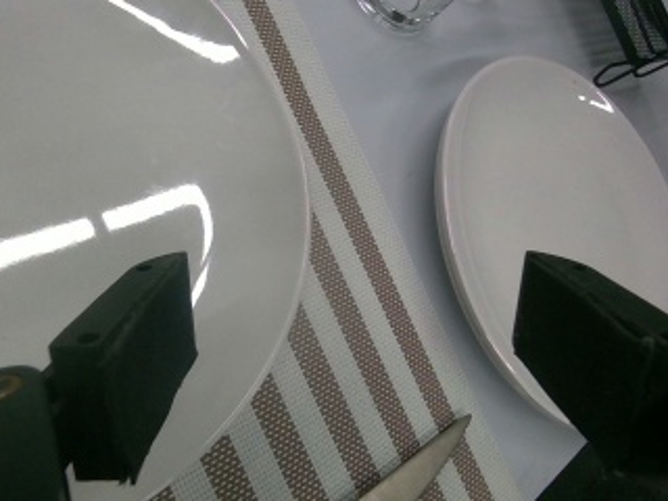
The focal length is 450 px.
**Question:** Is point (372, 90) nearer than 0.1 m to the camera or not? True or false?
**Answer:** False

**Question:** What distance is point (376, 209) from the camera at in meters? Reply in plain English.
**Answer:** 0.208 m.

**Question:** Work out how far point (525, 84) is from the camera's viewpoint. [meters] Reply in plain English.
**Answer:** Roughly 0.261 m.

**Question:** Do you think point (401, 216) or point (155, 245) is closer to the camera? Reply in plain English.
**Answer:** Should be point (155, 245).

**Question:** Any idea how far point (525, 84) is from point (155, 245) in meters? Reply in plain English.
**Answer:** They're about 0.221 m apart.

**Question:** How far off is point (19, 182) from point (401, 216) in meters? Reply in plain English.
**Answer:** approx 0.152 m

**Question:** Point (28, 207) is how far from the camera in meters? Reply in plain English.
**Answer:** The camera is 0.134 m from point (28, 207).

